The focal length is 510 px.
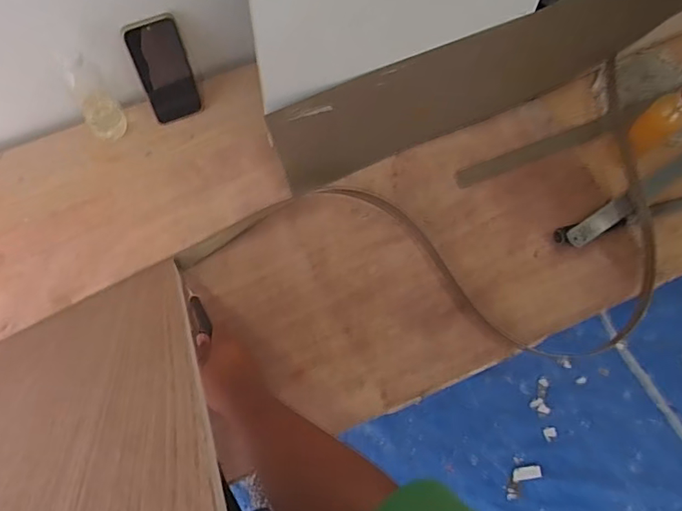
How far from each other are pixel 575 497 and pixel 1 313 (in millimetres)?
1231

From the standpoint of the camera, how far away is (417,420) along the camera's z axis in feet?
4.247

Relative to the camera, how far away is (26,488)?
274 mm

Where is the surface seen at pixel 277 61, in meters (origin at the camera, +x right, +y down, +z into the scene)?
(-0.084, -0.256, 0.656)

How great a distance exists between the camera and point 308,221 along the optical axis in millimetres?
752

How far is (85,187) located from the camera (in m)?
0.751

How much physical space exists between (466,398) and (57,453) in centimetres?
114.0

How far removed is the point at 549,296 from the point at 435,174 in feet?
0.790

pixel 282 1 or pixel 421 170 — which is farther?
pixel 421 170

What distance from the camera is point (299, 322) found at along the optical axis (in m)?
0.724

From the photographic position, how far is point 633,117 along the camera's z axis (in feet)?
2.767

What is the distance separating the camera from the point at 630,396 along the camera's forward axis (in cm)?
131.1

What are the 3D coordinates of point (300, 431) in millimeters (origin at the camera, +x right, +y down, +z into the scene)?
(-38, 157, 465)

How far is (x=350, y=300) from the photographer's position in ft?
2.448

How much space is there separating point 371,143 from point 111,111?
16.03 inches

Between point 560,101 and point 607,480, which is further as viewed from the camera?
point 607,480

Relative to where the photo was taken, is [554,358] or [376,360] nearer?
[376,360]

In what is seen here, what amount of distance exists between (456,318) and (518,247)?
0.492ft

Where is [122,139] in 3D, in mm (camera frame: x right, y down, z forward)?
(-352, -186, 781)

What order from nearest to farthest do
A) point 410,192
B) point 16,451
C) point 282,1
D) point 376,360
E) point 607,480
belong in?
point 16,451 → point 282,1 → point 376,360 → point 410,192 → point 607,480

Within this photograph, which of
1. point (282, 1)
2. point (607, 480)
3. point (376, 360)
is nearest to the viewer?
point (282, 1)

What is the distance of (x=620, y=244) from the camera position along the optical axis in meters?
0.800
